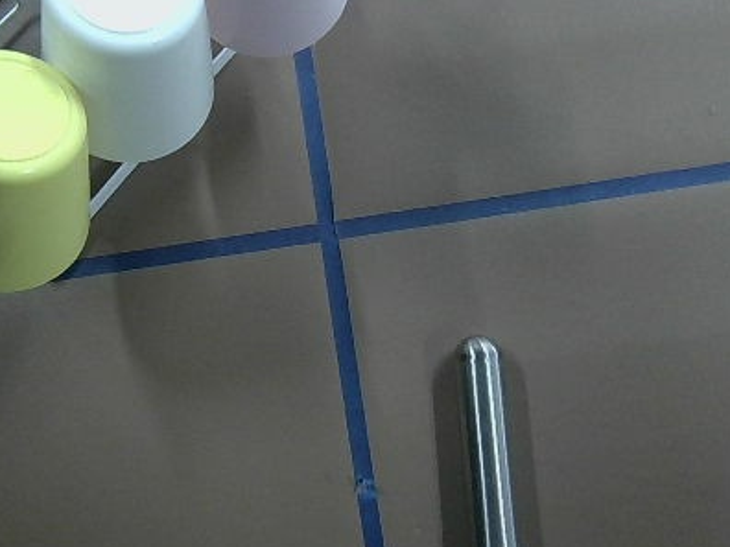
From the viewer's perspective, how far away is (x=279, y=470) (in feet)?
1.440

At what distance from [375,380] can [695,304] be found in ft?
0.552

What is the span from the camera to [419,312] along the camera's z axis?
17.59 inches

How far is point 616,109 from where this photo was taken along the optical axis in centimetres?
45.7

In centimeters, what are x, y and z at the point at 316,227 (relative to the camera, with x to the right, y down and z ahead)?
(-2.6, -2.4, 44.9)

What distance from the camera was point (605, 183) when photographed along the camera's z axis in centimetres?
45.5

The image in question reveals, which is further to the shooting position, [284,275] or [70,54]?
[284,275]

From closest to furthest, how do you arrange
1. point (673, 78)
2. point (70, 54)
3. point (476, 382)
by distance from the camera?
point (70, 54) → point (476, 382) → point (673, 78)

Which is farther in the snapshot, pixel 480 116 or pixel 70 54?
pixel 480 116

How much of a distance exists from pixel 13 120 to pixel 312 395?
0.210 metres

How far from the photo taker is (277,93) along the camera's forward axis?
454 millimetres

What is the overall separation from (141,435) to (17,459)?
0.066m

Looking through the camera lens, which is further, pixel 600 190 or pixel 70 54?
pixel 600 190

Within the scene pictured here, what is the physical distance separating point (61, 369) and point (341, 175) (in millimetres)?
179

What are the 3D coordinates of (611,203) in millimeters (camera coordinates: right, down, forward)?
(127, -36, 453)

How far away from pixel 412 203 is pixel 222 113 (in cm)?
11.1

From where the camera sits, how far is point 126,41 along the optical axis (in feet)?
0.981

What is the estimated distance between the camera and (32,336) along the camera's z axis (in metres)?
0.441

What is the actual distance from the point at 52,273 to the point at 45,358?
4.06 inches

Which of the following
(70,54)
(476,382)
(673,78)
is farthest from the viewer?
(673,78)

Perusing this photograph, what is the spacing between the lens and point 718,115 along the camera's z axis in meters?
0.458

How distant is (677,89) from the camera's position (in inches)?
18.04

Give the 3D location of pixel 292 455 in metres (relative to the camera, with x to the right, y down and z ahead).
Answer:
(-0.038, 0.094, 0.440)
